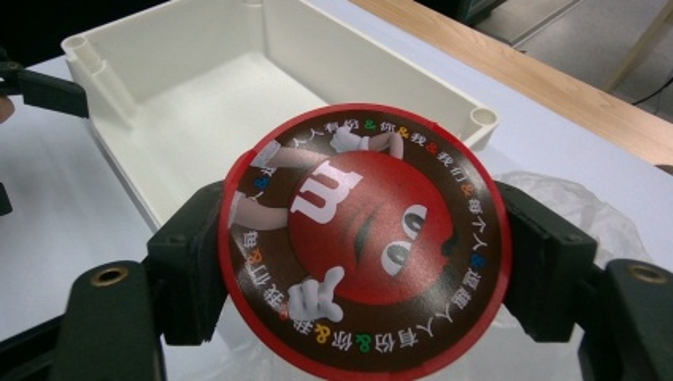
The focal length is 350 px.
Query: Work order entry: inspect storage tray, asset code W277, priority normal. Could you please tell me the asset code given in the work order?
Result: W277
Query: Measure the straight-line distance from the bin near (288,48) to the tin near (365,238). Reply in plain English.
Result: Straight line: 334 mm.
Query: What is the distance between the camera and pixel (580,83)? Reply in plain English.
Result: Looks like 401 mm.
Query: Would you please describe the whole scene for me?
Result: A black gripper holds a round item with a red rim and a cartoon red candy character on its top, ringed by Chinese characters. Behind it, an empty off-white plastic bin rests on a pale surface, with some crumpled clear plastic nearby. A strip of light wood and a grey floor can be seen at the upper right.
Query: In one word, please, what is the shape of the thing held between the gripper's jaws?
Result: Round
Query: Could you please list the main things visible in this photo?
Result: Round candy-themed item, black gripper, white bin, clear plastic, table
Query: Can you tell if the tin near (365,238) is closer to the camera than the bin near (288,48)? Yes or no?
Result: Yes.
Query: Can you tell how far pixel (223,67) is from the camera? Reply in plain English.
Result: 381 mm or so.
